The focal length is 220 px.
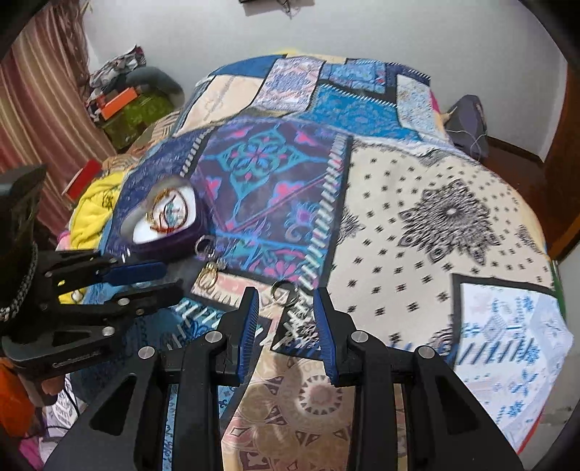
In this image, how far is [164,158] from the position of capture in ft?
0.98

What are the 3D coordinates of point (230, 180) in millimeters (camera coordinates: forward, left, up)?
(250, 61, 69)

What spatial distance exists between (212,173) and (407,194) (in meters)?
0.23

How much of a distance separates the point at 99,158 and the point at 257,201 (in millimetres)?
1939

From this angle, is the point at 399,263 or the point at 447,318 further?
the point at 399,263

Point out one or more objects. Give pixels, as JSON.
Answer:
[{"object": "dark bag", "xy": [468, 116]}, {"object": "striped curtain", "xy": [40, 109]}, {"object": "gold ring", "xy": [207, 277]}, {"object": "silver ring", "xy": [284, 291]}]

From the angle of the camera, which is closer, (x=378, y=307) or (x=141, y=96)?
(x=378, y=307)

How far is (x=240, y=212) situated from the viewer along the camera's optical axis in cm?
23.0

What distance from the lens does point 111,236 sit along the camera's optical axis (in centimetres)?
25.8

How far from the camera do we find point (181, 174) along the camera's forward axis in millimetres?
286

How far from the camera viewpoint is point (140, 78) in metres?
1.03

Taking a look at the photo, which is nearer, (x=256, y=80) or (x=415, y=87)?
(x=415, y=87)

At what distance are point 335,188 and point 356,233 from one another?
0.174 feet

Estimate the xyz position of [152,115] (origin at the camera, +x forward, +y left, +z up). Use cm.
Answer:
(128.8, 97.9, 93.4)

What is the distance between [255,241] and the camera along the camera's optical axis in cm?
21.1

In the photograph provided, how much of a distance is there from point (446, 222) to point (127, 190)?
1.367 feet

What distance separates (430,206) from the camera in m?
0.17

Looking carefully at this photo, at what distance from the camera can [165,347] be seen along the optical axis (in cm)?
15.2
